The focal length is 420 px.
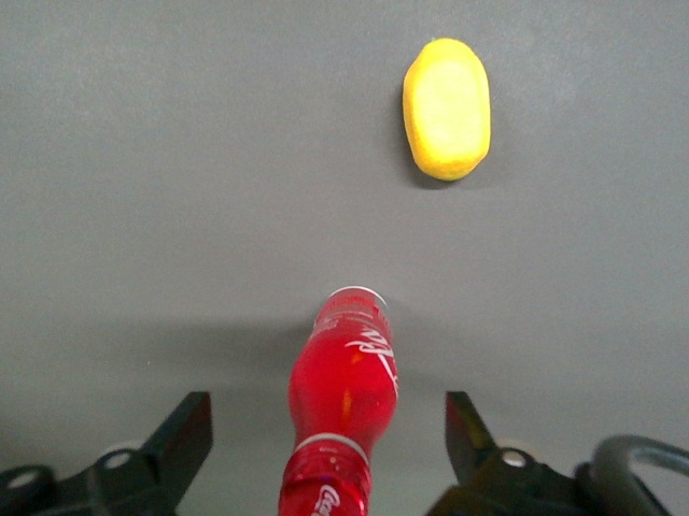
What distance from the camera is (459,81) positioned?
0.237 metres

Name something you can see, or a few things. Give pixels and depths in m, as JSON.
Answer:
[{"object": "coke bottle", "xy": [345, 387], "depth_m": 0.159}]

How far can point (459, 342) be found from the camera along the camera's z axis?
11.99 inches

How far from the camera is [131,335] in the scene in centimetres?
31.2

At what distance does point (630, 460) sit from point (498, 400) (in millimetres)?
115

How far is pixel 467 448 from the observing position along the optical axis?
0.108m

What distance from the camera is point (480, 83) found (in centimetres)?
24.0

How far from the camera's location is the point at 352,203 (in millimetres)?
291

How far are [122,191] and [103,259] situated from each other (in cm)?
5.3

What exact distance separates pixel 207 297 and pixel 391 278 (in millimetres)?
136

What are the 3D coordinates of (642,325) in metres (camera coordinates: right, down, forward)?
(0.212, 0.049, 0.298)

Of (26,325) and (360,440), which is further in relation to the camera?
(26,325)

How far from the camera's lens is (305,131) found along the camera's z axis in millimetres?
284

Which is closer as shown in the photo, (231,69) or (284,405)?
(231,69)

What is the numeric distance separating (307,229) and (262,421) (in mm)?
154

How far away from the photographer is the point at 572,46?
26.9 centimetres

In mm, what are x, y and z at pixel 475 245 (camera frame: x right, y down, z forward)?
(88, -9, 293)

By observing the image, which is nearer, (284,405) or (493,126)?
(493,126)
